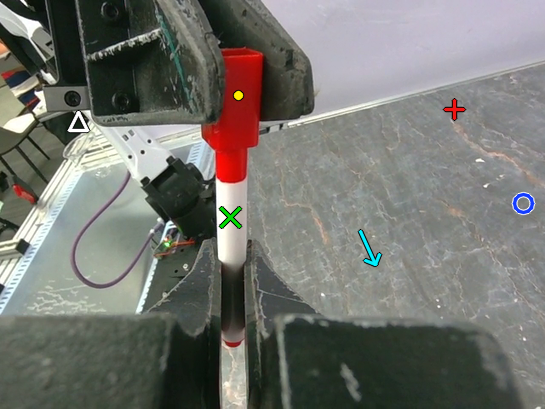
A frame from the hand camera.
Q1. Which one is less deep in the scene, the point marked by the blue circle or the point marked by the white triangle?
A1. The point marked by the blue circle

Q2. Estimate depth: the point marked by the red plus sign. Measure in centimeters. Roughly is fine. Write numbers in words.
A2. Sixty-one centimetres

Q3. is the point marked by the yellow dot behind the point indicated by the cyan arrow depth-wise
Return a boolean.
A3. False

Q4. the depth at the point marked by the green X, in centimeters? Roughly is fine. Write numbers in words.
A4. Eleven centimetres

